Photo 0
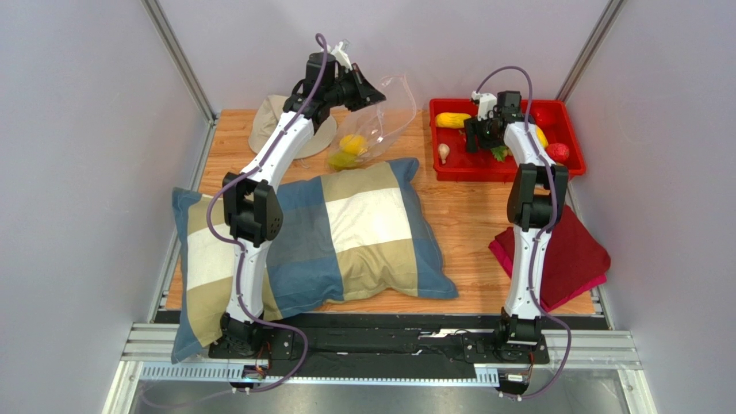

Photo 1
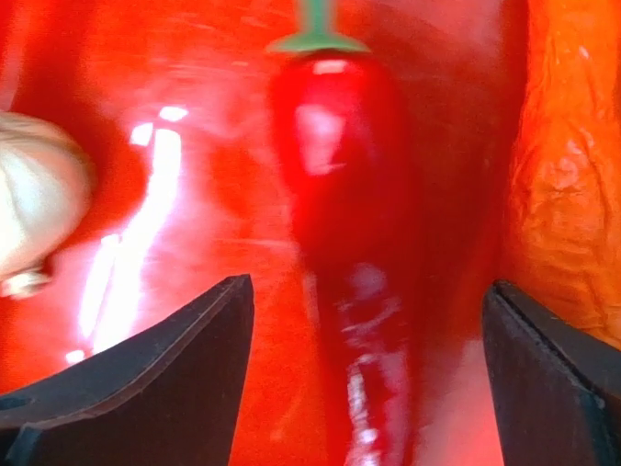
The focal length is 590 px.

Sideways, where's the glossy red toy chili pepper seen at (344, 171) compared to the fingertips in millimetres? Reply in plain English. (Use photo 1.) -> 4 mm to the left.
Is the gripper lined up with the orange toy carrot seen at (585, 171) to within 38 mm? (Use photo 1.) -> No
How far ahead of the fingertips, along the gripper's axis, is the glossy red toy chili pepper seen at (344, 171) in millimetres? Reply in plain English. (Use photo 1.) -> Around 16 mm to go.
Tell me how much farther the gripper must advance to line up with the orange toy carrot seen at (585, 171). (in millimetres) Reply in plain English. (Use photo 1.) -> Estimated 10 mm.
